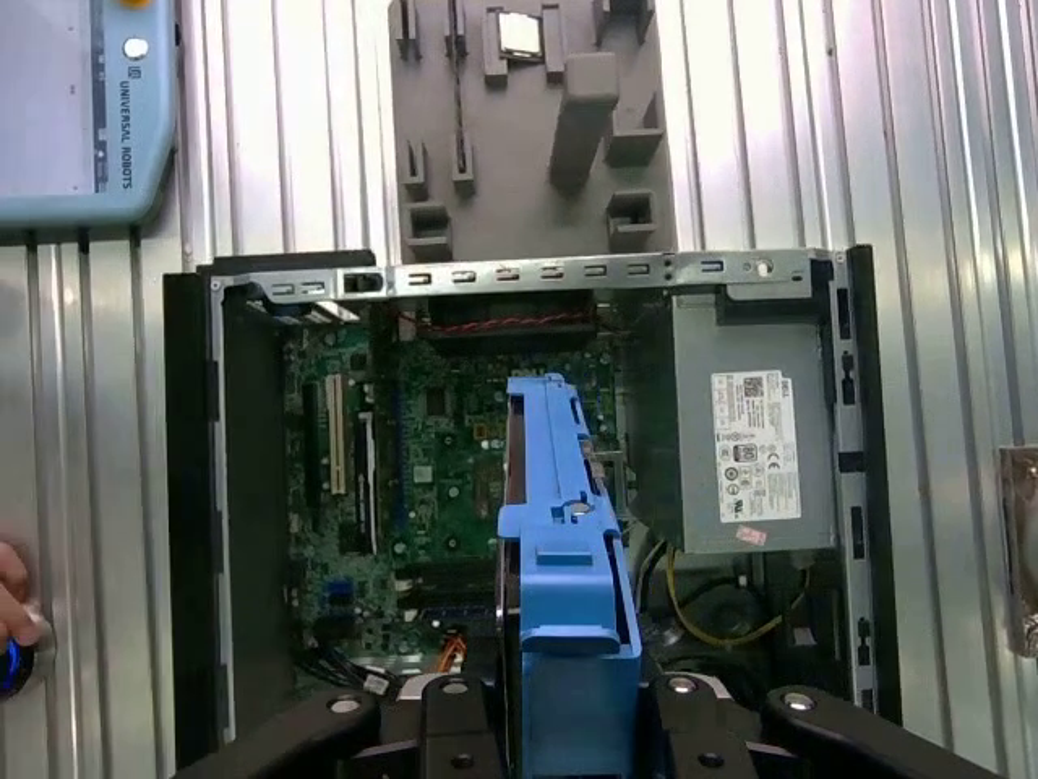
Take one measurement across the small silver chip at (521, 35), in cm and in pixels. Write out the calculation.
Physical size ≈ 3.2 cm
Edges: (500, 35), (540, 35)
Size in pixels = 540 - 500 = 40 px
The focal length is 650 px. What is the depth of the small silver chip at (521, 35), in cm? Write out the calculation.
Depth = focal length · physical size / size in pixels = 650 · 3.2 / 40 = 52.0 cm
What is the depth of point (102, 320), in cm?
49.3
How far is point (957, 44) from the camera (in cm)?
51.3
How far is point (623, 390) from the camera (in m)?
0.479
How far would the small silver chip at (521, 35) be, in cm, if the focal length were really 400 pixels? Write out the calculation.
Depth = focal length · physical size / size in pixels = 400 · 3.2 / 40 = 32.0 cm
